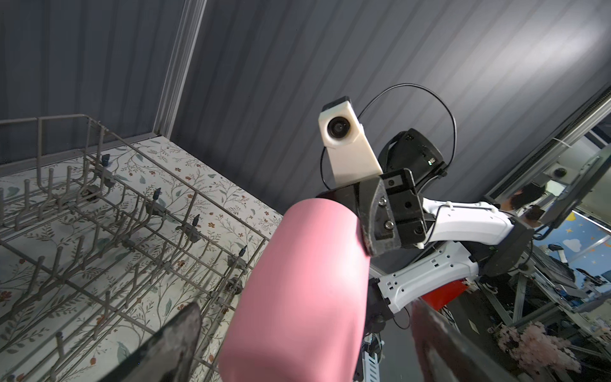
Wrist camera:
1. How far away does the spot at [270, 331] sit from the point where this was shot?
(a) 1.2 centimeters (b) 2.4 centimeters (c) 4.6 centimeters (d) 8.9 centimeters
d
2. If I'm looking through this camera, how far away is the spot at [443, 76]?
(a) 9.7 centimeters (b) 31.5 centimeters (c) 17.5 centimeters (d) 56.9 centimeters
d
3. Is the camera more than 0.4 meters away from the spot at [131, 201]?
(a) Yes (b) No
a
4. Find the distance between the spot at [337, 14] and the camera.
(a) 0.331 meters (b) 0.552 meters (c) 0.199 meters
b
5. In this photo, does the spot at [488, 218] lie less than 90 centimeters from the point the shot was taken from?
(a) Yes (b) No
a
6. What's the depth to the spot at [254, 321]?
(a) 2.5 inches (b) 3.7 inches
b
